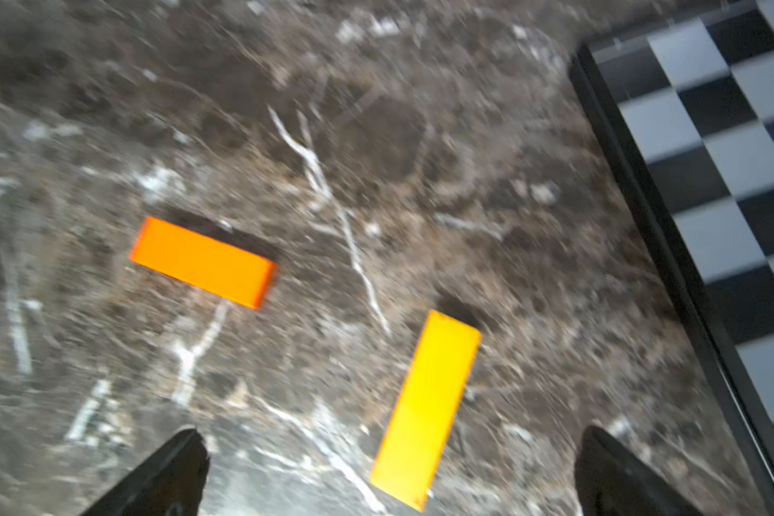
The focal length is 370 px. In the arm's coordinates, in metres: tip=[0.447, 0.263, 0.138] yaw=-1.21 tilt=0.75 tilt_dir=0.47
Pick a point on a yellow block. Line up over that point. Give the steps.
Yellow block: pixel (434, 387)
Going straight down, the gripper lands at: (406, 396)
Offset right in the picture ≈ 0.016 m
Offset up in the picture ≈ 0.005 m
Picture right, in the arm's axes = (cos(yaw), sin(yaw)) = (cos(-1.21), sin(-1.21)) = (0.353, -0.936)
Picture up, in the arm's axes = (-sin(yaw), cos(yaw)) = (0.936, 0.353)
Move = offset right * picture right + offset up * picture up = 0.016 * (0.353, -0.936) + 0.005 * (0.936, 0.353) = (0.010, -0.013) m
Goal = tip + move = (0.447, 0.263) + (0.010, -0.013) = (0.457, 0.250) m
Distance to move = sqrt(0.010^2 + (-0.013)^2) = 0.016 m
Already lined up (within 0.02 m)? 0.016 < 0.02, so yes
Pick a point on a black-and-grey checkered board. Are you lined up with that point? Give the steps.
Black-and-grey checkered board: pixel (768, 123)
Going straight down, the gripper lands at: (406, 396)
Offset right in the picture ≈ 0.196 m
Offset up in the picture ≈ 0.132 m
Picture right, in the arm's axes = (cos(yaw), sin(yaw)) = (cos(-1.21), sin(-1.21)) = (0.353, -0.936)
Picture up, in the arm's axes = (-sin(yaw), cos(yaw)) = (0.936, 0.353)
Move = offset right * picture right + offset up * picture up = 0.196 * (0.353, -0.936) + 0.132 * (0.936, 0.353) = (0.193, -0.137) m
Goal = tip + move = (0.447, 0.263) + (0.193, -0.137) = (0.640, 0.126) m
Distance to move = sqrt(0.193^2 + (-0.137)^2) = 0.237 m
Lined up (within 0.02 m)? 0.237 >= 0.02, so no
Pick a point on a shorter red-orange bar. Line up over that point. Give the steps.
Shorter red-orange bar: pixel (190, 257)
Going straight down, the gripper lands at: (406, 396)
Offset right in the picture ≈ -0.135 m
Offset up in the picture ≈ 0.073 m
Picture right, in the arm's axes = (cos(yaw), sin(yaw)) = (cos(-1.21), sin(-1.21)) = (0.353, -0.936)
Picture up, in the arm's axes = (-sin(yaw), cos(yaw)) = (0.936, 0.353)
Move = offset right * picture right + offset up * picture up = -0.135 * (0.353, -0.936) + 0.073 * (0.936, 0.353) = (0.021, 0.152) m
Goal = tip + move = (0.447, 0.263) + (0.021, 0.152) = (0.468, 0.415) m
Distance to move = sqrt(0.021^2 + 0.152^2) = 0.153 m
Already lined up (within 0.02 m)? 0.153 >= 0.02, so no
